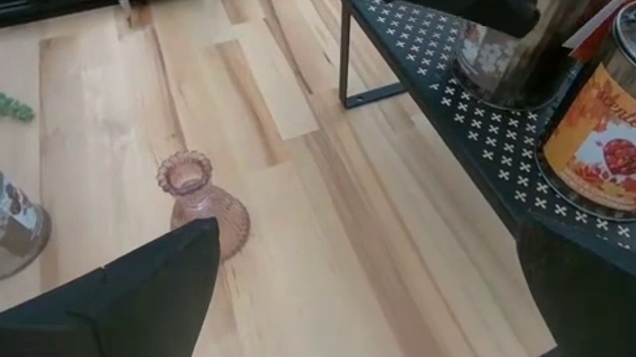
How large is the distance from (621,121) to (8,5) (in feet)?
2.186

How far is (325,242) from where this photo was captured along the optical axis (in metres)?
0.374

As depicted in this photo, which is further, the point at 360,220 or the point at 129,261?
the point at 360,220

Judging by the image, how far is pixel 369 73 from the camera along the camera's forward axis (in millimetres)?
490

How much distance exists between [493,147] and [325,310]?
0.181m

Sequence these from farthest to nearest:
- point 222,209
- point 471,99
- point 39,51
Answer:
point 39,51 > point 222,209 > point 471,99

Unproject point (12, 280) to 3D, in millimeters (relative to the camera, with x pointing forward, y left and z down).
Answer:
(358, 250, 83)

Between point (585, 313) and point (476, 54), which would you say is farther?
point (476, 54)

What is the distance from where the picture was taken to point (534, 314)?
33.7 centimetres

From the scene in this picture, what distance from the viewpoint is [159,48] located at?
0.519 m

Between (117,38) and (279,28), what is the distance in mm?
203

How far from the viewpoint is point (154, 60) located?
1.662 ft

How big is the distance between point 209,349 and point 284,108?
0.822 ft

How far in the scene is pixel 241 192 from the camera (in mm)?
404

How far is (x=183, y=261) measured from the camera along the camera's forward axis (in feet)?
0.280

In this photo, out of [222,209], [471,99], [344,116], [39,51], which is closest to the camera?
[471,99]

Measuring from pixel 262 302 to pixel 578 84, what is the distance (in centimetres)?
26.8

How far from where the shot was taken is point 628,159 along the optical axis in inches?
7.67

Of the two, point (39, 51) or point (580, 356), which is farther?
point (39, 51)

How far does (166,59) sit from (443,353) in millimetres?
434

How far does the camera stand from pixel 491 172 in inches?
9.82

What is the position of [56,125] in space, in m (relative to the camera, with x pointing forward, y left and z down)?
(0.452, 0.276, -0.056)

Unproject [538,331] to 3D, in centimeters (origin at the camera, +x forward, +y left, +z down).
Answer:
(33.1, -17.4, 12.0)
